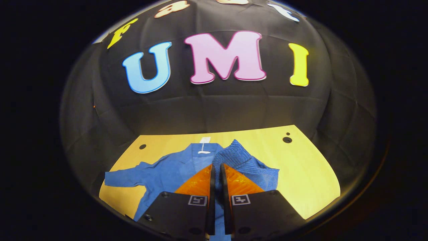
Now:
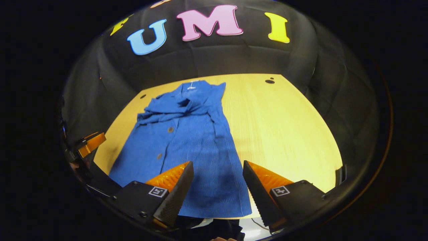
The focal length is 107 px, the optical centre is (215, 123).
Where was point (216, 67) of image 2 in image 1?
[229, 121]
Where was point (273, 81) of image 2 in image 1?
[289, 138]
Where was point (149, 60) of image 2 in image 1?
[149, 103]
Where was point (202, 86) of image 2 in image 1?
[216, 152]
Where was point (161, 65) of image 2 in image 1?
[163, 112]
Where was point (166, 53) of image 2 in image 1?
[170, 97]
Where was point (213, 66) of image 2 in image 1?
[225, 121]
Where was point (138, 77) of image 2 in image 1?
[136, 120]
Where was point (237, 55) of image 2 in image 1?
[255, 108]
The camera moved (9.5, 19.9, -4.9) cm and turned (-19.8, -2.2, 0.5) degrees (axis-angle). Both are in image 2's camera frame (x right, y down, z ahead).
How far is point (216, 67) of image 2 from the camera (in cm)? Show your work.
Match in image 1: (229, 121)
Lens distortion: too large to triangulate
Depth by eye ≈ 60.3 cm
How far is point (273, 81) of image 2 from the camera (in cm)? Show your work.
Match in image 1: (289, 138)
Lens distortion: too large to triangulate
Depth by eye ≈ 50.6 cm
